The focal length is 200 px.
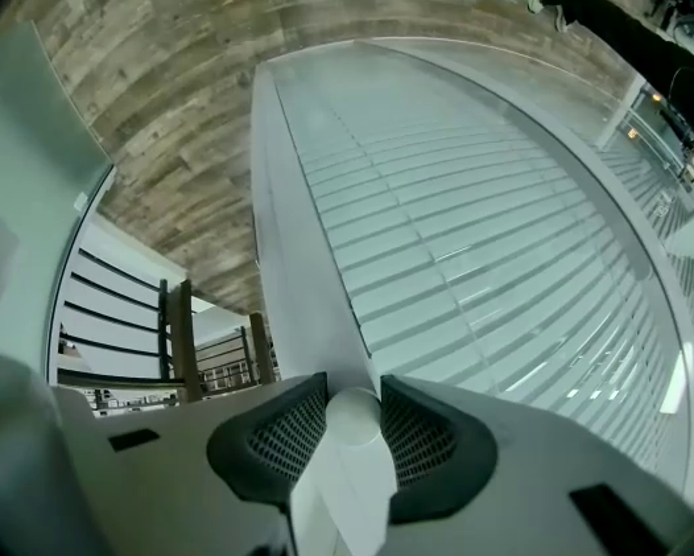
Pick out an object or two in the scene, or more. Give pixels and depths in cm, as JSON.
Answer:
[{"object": "white round-ended blind-control knob", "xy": [352, 435], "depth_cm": 9.8}, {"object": "post", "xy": [296, 241], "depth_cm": 15.0}]

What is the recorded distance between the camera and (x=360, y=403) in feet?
0.335

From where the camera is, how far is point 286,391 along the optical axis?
84 millimetres

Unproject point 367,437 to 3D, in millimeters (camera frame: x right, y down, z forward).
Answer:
(11, 92, 97)

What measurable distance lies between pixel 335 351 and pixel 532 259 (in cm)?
20.0

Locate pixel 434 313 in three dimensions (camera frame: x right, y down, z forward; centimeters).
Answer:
(6.8, 2.8, 14.6)

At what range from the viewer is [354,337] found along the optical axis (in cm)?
11.8

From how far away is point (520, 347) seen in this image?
0.124 m

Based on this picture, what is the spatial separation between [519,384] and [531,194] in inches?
8.51

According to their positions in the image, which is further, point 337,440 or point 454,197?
point 454,197

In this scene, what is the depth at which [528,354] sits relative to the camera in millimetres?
121

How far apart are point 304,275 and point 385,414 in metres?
0.101

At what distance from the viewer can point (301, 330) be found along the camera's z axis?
0.411 ft

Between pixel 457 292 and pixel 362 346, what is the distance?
9.2cm

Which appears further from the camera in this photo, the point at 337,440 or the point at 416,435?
the point at 337,440

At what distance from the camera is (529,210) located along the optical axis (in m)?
0.172

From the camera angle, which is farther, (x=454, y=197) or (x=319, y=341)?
(x=454, y=197)

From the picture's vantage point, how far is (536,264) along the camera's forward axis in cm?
14.8
